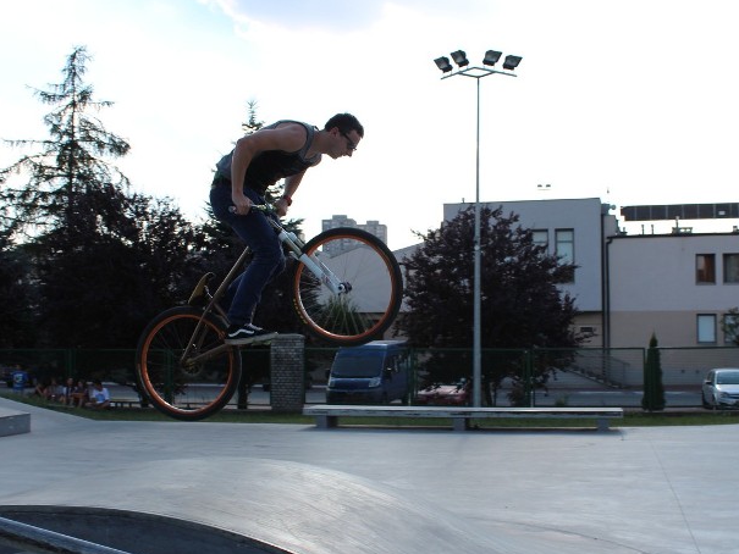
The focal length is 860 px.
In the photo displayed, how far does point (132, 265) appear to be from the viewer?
12.0 m

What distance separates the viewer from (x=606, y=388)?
87.9ft

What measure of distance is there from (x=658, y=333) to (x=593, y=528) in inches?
1461

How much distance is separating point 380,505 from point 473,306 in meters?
20.4

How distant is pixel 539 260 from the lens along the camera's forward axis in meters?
28.2

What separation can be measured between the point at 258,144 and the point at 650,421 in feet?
69.7

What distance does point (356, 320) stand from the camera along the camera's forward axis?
6079 millimetres

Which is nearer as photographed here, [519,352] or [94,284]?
[94,284]

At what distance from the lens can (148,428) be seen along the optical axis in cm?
2075

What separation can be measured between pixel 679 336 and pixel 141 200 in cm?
3634

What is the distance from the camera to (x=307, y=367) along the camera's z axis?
2757 cm

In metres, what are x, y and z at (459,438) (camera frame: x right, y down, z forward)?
(1.99, 3.56, 18.85)

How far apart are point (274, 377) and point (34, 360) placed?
8.35m

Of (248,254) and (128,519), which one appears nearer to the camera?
(128,519)

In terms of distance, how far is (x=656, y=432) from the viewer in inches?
765

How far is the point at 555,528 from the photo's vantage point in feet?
29.4

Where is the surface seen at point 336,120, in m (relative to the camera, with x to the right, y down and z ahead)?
(-0.20, -0.95, 5.26)

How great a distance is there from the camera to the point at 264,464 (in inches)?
293

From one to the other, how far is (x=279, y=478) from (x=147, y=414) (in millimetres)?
20270

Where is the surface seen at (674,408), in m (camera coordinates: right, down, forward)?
(9.75, 4.19, 27.12)

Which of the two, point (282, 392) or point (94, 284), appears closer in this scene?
point (94, 284)

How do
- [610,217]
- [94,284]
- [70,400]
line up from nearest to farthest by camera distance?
[94,284]
[70,400]
[610,217]

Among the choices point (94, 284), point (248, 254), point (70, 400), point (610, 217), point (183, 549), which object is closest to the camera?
point (183, 549)
